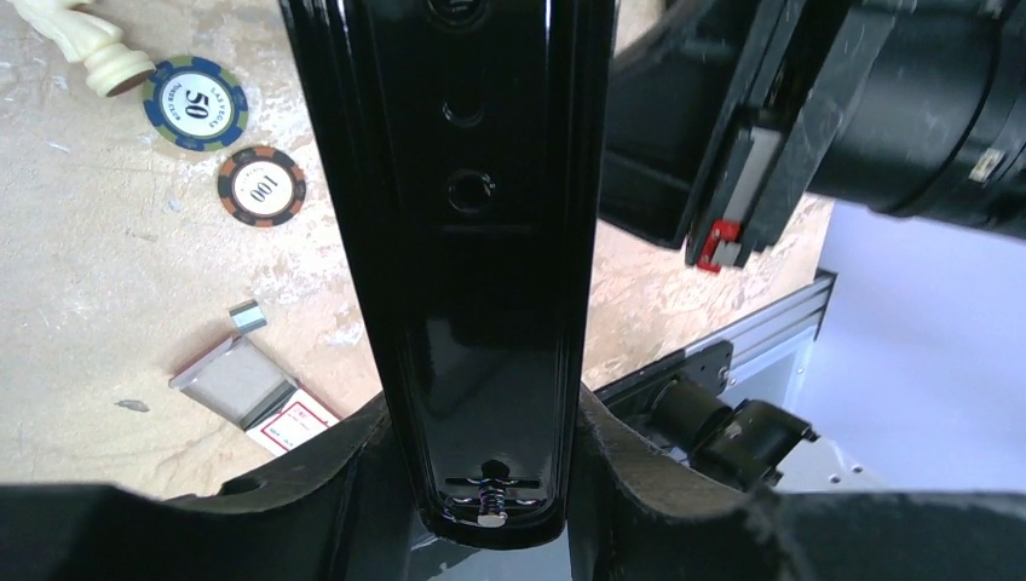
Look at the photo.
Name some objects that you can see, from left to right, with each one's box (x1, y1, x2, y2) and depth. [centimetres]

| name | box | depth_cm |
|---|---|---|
| white chess piece | [8, 0, 155, 97] | 19.3 |
| blue poker chip | [143, 56, 248, 151] | 22.6 |
| small open box | [169, 335, 339, 455] | 28.8 |
| black poker chip | [218, 146, 306, 228] | 25.5 |
| small gray block | [230, 300, 267, 334] | 27.7 |

